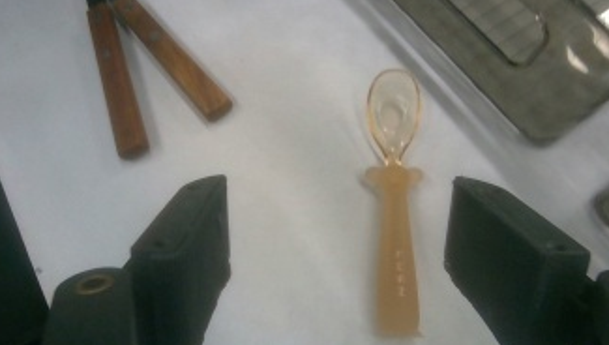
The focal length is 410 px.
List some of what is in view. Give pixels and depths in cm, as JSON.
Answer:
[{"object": "white table", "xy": [298, 92], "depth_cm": 22.5}]

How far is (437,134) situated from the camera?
21.4cm

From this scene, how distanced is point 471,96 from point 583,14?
0.077 metres

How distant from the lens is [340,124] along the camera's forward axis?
0.714 feet

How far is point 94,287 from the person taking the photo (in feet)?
0.218

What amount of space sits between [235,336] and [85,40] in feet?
0.626

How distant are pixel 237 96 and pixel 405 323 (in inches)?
5.61

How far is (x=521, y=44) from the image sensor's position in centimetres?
17.9

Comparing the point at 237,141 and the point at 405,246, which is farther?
the point at 237,141

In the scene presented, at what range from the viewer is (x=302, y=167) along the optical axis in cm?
20.9

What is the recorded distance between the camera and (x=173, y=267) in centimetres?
6.8

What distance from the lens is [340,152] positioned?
0.212 m

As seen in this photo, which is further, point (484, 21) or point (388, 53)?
point (388, 53)

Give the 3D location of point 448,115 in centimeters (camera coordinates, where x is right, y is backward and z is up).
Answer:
(7.7, -21.8, 3.0)

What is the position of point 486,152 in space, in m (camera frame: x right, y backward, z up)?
(0.094, -0.210, 0.010)

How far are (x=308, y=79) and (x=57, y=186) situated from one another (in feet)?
0.472

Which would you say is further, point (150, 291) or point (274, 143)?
point (274, 143)

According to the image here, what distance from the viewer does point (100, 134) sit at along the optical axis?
0.218m
